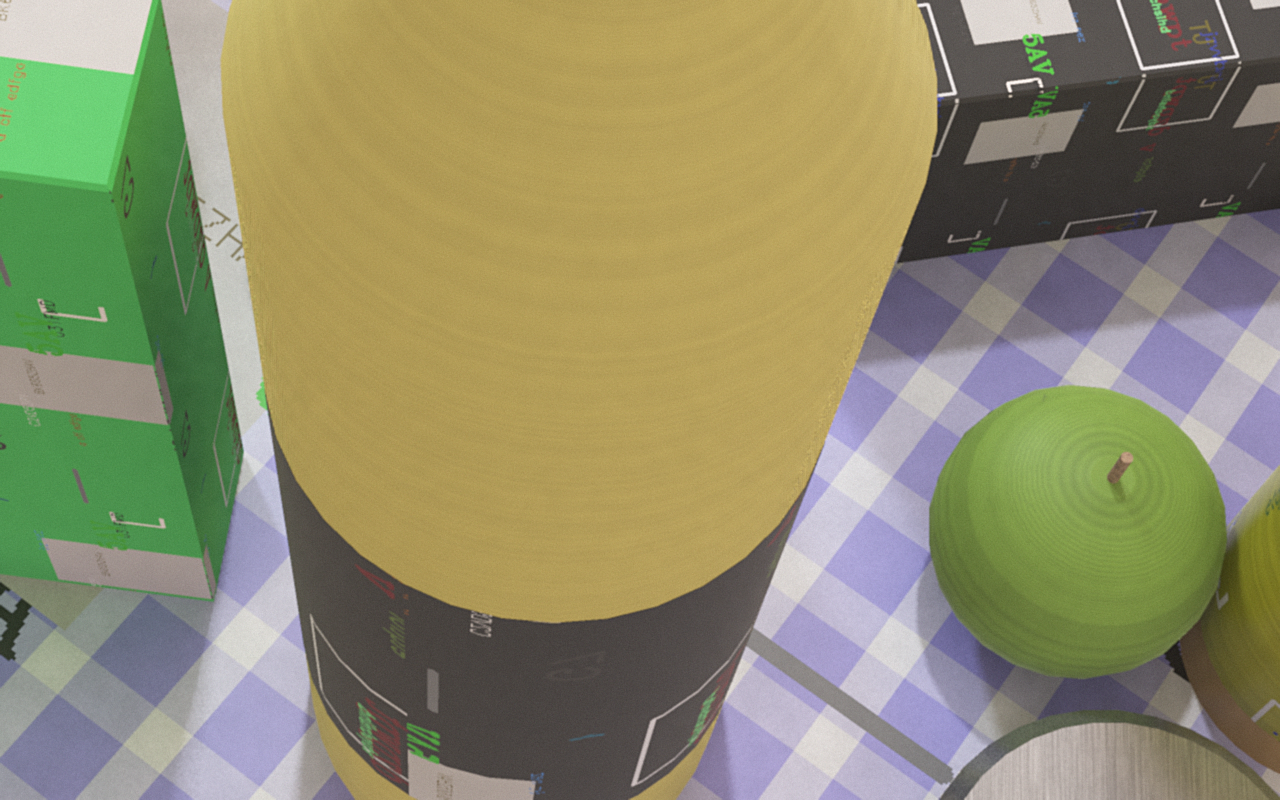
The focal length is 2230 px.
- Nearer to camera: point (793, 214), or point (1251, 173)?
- point (793, 214)
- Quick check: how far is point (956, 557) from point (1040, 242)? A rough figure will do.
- roughly 11 cm
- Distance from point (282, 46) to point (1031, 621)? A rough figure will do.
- roughly 25 cm
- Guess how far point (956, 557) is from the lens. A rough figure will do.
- roughly 46 cm
